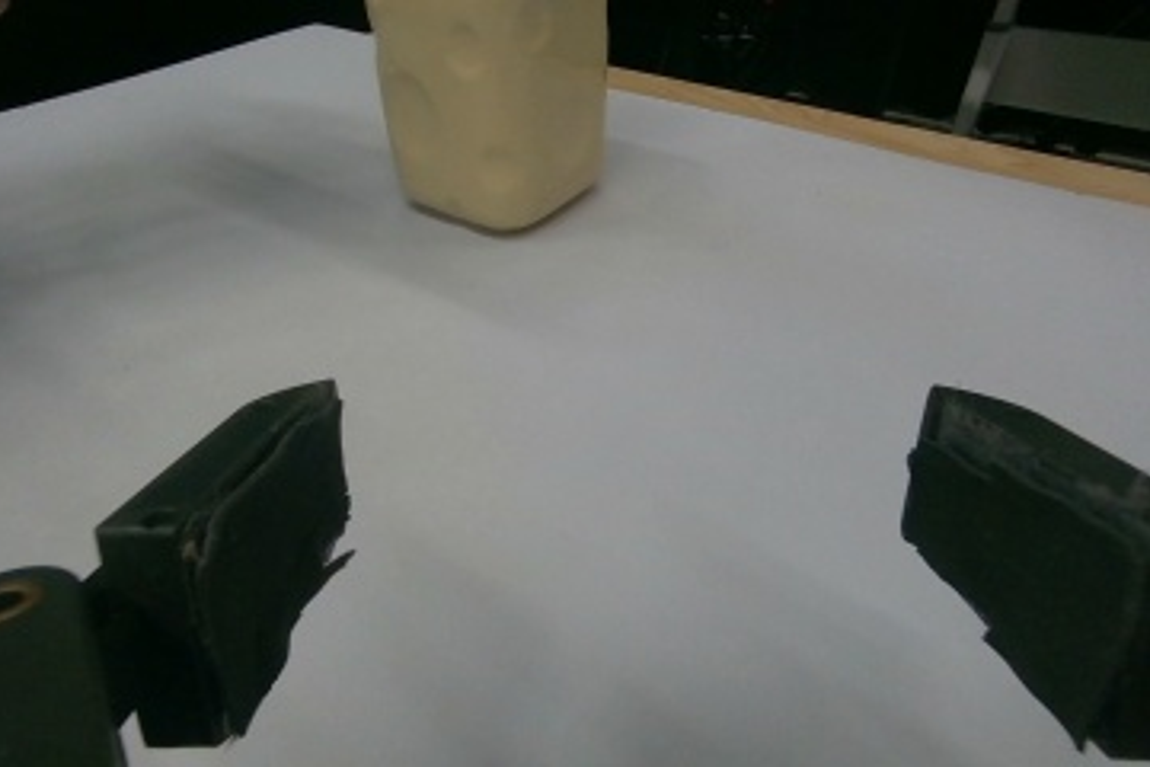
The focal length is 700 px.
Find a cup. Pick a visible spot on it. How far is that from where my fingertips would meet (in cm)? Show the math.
Where the fingertips would meet: pixel (609, 423), depth: about 11.2 cm
Cup: pixel (496, 103), depth: about 27.4 cm
Forward = object depth - fingertip depth = 27.4 - 11.2 = 16.2 cm
Right of the fingertips: about -3.2 cm
Down from the fingertips: about -11.7 cm
Total distance = sqrt(forward^2 + right^2 + down^2) = sqrt(16.2^2 + (-3.2)^2 + (-11.7)^2) = 20.2 cm
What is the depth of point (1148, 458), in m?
0.208
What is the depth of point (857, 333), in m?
0.259
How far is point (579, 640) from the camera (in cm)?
17.0
